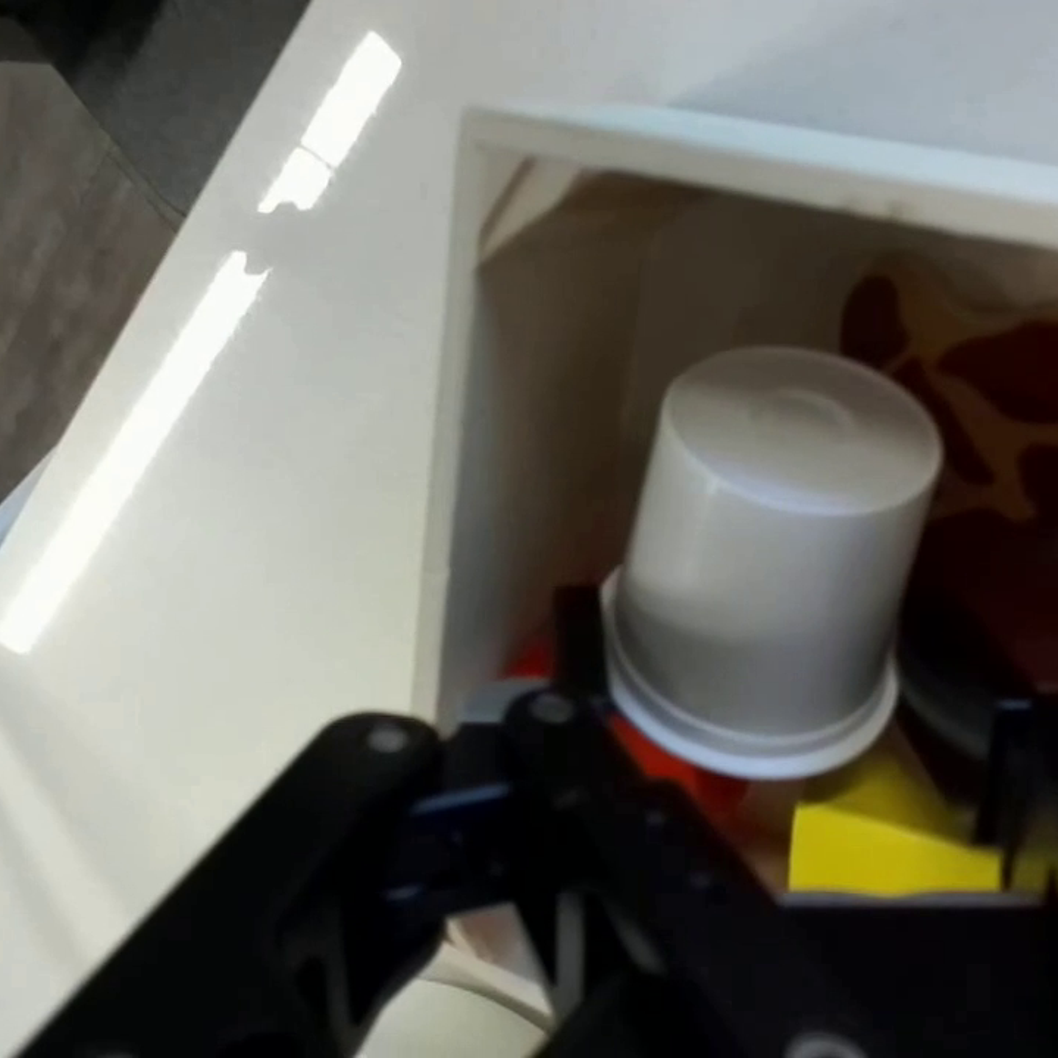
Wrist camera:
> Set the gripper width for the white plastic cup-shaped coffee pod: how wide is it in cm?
3.8 centimeters
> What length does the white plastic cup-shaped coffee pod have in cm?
6.2 centimeters
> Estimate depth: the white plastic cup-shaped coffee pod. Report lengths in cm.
14.1 centimeters
